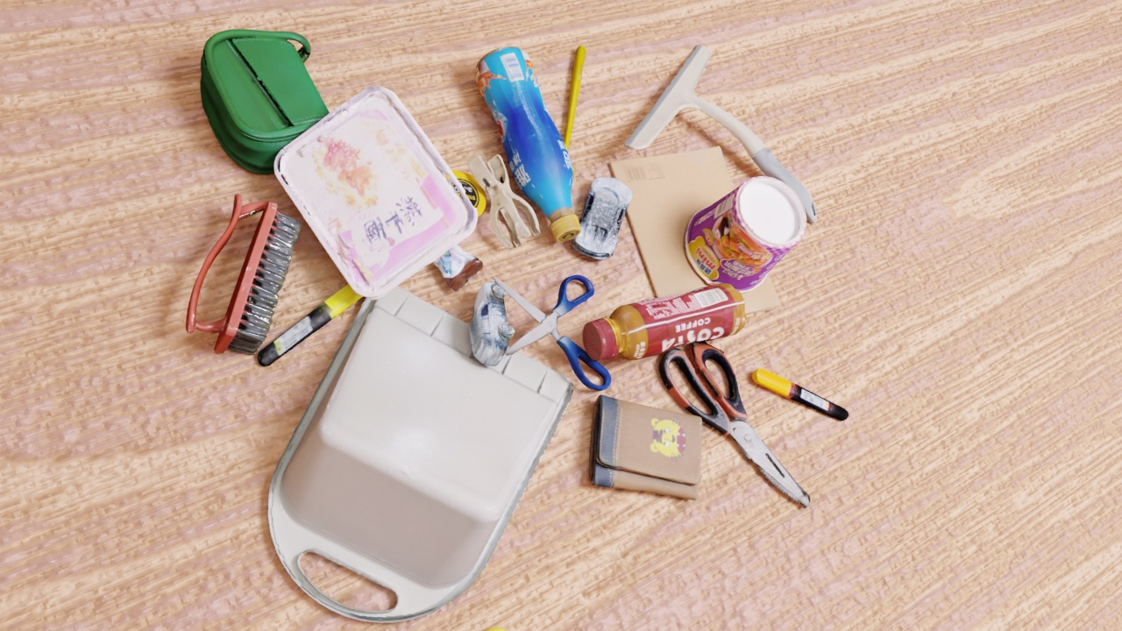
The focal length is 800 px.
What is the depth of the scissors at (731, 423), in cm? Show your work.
Edge pixels: (664, 352), (804, 506)
Real size parallel to the image plane ≈ 22.1 cm
Size in pixels = √((804 - 664)² + (506 - 352)²) = 208 px
Distance = focal length · real size / size in pixels = 800 · 22.1 / 208 = 85.0 cm
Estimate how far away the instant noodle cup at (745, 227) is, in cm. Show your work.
Edge pixels: (694, 270), (800, 200)
Real size parallel to the image plane ≈ 13.8 cm
Size in pixels = √((800 - 694)² + (270 - 200)²) = 127 px
Distance = focal length · real size / size in pixels = 800 · 13.8 / 127 = 86.9 cm
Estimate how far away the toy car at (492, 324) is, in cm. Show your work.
Edge pixels: (501, 287), (483, 365)
Real size parallel to the image plane ≈ 7.7 cm
Size in pixels = √((501 - 483)² + (365 - 287)²) = 80 px
Distance = focal length · real size / size in pixels = 800 · 7.7 / 80 = 77.0 cm
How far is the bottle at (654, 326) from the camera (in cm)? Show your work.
Edge pixels: (583, 344), (744, 303)
Real size parallel to the image plane ≈ 16.9 cm
Size in pixels = √((744 - 583)² + (344 - 303)²) = 166 px
Distance = focal length · real size / size in pixels = 800 · 16.9 / 166 = 81.4 cm
